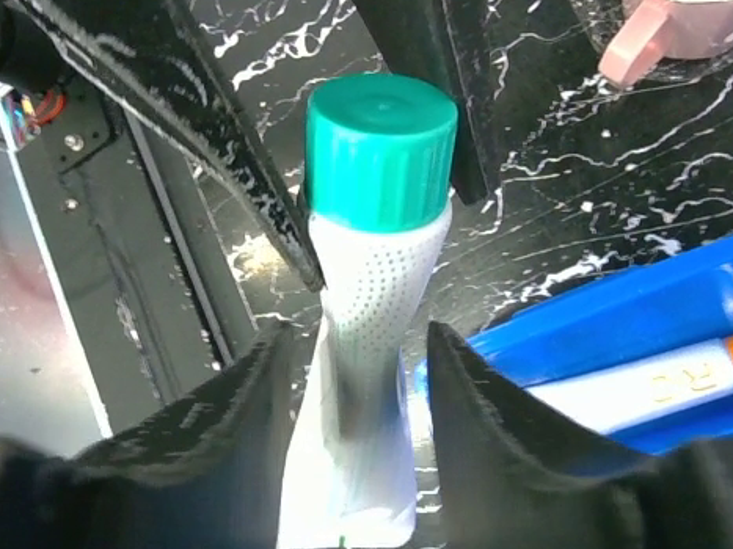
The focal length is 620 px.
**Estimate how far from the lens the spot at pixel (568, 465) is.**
6.6 cm

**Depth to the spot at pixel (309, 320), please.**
46.5 cm

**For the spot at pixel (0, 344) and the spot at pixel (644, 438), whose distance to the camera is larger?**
the spot at pixel (0, 344)

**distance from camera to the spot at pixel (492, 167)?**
12.2 cm

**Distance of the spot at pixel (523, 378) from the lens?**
40.2 cm

